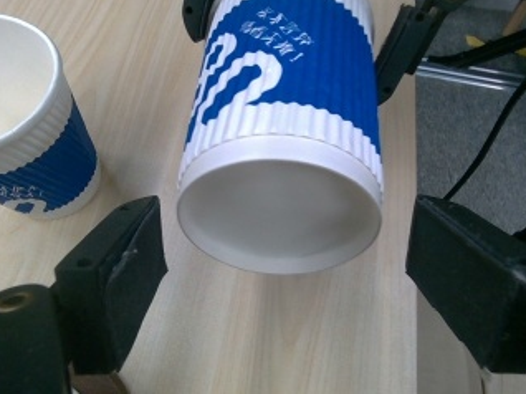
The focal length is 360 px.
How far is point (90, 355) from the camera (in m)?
0.070
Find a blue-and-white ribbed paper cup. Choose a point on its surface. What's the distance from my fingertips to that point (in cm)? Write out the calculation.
Where the fingertips would meet: at (282, 219), depth ≈ 11.4 cm
Blue-and-white ribbed paper cup: at (282, 174), depth ≈ 8.6 cm
Forward = object depth - fingertip depth = 8.6 - 11.4 = -2.8 cm
Right of the fingertips ≈ -0.2 cm
Down from the fingertips ≈ -1.2 cm
Straight-line distance = √(forward² + right² + down²) = √((-2.8)² + (-0.2)² + (-1.2)²) = 3.1 cm
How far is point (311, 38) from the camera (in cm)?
10.3
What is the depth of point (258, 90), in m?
0.093
